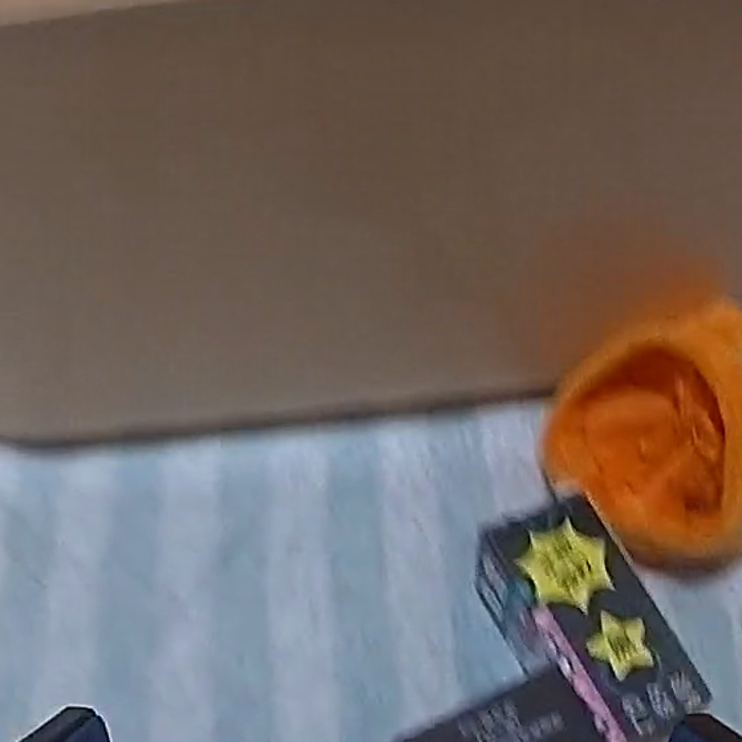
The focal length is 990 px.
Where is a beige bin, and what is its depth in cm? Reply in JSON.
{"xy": [305, 90], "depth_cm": 15.5}
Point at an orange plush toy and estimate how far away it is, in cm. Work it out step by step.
Pixel: (667, 426)
Opposite edges: (629, 328), (696, 565)
Size in the image = √((696 - 629)² + (565 - 328)²) = 246 px
True size ≈ 5.3 cm
Distance = focal length × true size / size in the image = 990 × 5.3 / 246 = 21.3 cm
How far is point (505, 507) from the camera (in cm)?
22.3
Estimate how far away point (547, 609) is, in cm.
18.1
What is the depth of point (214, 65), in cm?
14.8
